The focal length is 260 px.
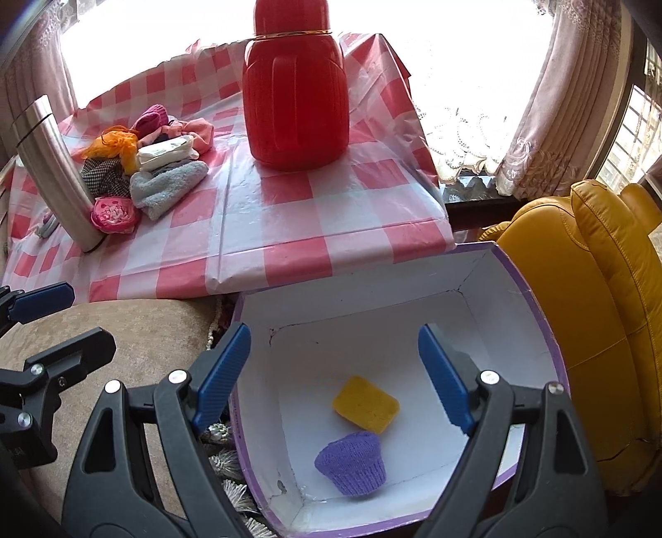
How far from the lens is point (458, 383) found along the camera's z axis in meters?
0.069

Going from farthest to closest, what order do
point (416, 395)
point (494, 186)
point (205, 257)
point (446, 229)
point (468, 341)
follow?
point (494, 186) > point (468, 341) > point (416, 395) > point (446, 229) > point (205, 257)

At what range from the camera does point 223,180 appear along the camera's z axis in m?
0.290

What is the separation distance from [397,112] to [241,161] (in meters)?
0.221

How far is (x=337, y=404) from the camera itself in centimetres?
24.5

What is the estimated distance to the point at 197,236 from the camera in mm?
233

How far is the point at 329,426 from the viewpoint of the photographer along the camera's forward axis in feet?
0.806

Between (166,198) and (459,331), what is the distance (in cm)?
41.5

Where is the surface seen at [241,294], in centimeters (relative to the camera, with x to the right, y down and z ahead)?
(-8.6, 3.4, 22.4)

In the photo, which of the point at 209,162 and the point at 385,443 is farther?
the point at 209,162

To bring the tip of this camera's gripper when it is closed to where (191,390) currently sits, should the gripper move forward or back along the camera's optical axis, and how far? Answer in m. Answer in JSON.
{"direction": "back", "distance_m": 0.065}

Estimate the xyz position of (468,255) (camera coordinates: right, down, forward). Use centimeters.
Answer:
(15.8, -0.2, 27.2)

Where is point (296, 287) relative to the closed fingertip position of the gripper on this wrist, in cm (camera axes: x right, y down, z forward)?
(-3.9, -0.7, 12.1)

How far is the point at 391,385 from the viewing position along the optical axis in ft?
0.905

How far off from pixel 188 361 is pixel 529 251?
62.8cm

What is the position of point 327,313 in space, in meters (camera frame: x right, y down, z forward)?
(-0.009, 0.070, 0.314)

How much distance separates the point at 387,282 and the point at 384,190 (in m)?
0.103

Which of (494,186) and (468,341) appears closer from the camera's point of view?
(468,341)

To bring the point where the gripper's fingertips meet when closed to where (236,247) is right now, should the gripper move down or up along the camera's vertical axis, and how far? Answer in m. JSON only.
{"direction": "up", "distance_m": 0.046}

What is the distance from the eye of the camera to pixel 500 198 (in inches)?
41.47

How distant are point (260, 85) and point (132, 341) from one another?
0.259 metres

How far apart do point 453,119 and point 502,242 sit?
0.531 m

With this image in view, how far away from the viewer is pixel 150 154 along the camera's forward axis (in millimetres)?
239

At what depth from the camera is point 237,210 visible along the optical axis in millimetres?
255

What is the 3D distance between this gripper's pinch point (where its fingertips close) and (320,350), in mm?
193

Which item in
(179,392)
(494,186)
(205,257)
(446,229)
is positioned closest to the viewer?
(179,392)

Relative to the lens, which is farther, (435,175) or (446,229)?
(435,175)
